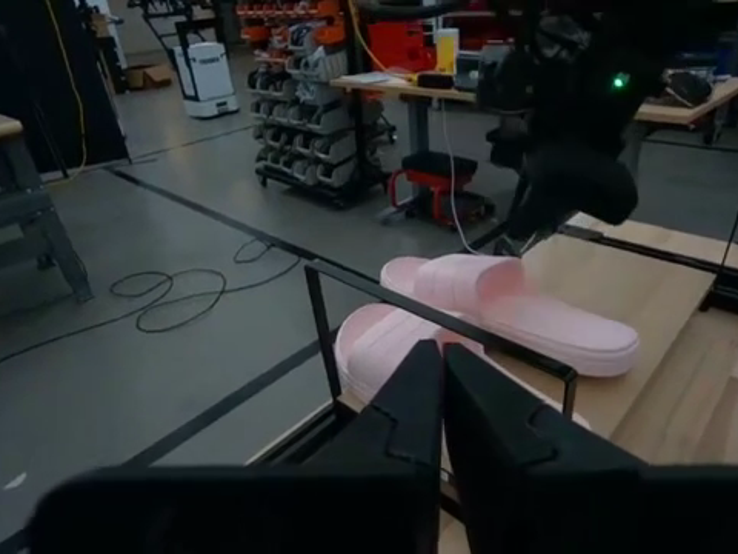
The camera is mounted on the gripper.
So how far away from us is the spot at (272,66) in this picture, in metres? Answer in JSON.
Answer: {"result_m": 3.07}
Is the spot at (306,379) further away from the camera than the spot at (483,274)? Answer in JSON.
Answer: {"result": true}
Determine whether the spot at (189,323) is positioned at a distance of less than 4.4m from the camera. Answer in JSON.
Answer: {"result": true}
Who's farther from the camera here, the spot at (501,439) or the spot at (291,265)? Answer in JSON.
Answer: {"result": "spot at (291,265)"}
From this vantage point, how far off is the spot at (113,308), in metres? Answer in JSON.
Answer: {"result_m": 2.32}
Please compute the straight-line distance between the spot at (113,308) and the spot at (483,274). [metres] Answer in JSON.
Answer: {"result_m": 2.26}
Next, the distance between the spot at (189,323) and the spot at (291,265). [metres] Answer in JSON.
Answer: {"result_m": 0.60}
